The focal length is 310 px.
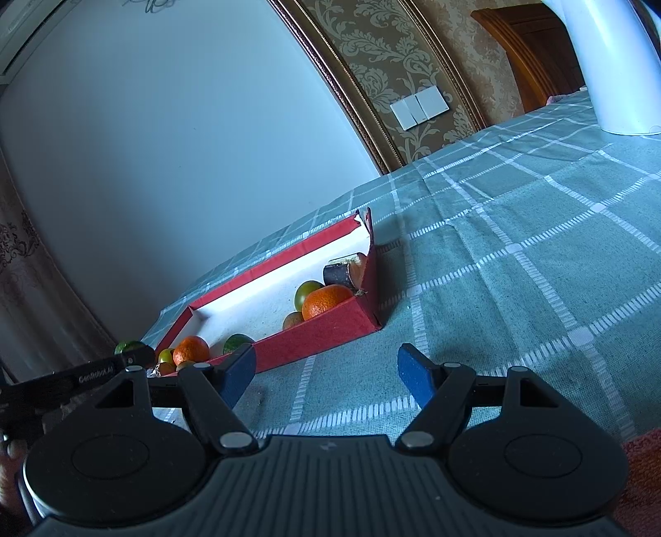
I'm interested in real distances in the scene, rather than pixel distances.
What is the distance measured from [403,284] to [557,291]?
131mm

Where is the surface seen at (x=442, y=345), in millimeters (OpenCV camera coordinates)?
(69, 42, 174)

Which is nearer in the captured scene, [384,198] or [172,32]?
[384,198]

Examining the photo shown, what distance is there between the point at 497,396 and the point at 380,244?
281mm

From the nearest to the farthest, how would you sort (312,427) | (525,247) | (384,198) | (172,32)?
(312,427) < (525,247) < (384,198) < (172,32)

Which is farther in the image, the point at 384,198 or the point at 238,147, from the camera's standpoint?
the point at 238,147

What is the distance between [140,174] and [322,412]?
3.379 ft

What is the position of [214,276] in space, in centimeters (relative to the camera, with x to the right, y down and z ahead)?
(-28.9, 0.1, 75.2)

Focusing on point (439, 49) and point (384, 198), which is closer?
point (384, 198)

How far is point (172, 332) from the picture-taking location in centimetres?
41.5

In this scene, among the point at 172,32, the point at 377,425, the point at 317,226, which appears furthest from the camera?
the point at 172,32

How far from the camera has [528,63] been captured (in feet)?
2.207

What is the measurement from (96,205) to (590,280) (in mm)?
1285

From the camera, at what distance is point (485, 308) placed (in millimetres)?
178

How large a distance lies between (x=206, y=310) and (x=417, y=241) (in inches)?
13.31

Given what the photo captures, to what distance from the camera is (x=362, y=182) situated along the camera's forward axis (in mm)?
939

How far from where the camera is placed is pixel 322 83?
2.677 feet

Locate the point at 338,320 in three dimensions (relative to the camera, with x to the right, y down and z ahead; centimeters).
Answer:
(0.8, 3.2, 22.1)

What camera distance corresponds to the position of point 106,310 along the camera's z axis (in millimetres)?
1016

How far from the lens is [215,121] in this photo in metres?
0.836

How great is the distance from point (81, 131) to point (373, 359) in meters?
1.267

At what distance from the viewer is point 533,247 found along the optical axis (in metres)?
0.194

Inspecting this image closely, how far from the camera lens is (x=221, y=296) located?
17.80 inches
